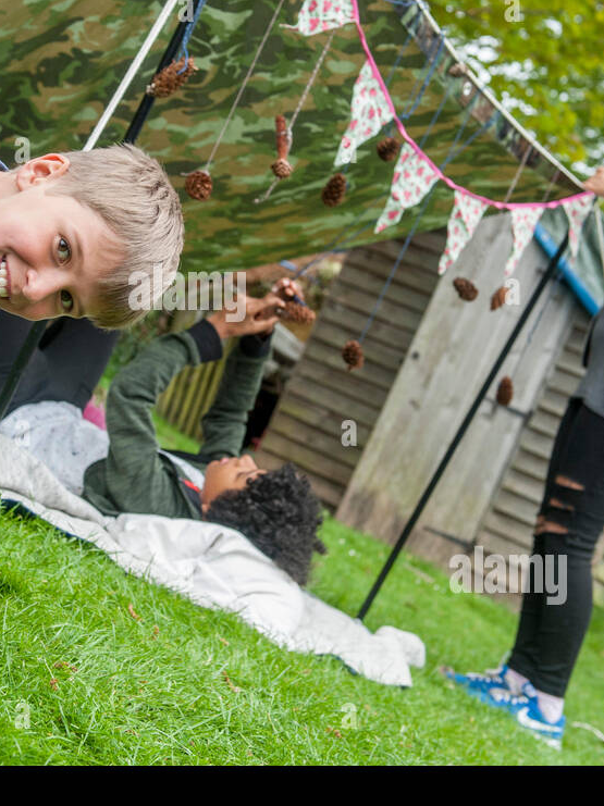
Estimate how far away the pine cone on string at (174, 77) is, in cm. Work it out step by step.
Endpoints: (148, 95), (191, 58)
True size ≈ 14.9 cm
Apparent size = sqrt((191 - 148)^2 + (95 - 58)^2) = 57 px
Focal length ≈ 1000 px
Distance = focal length * true size / apparent size = 1000 * 14.9 / 57 = 261.4 cm
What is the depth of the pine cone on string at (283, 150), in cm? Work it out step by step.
Endpoints: (282, 114), (281, 179)
True size ≈ 20.7 cm
Apparent size = sqrt((282 - 281)^2 + (179 - 114)^2) = 65 px
Distance = focal length * true size / apparent size = 1000 * 20.7 / 65 = 318.5 cm
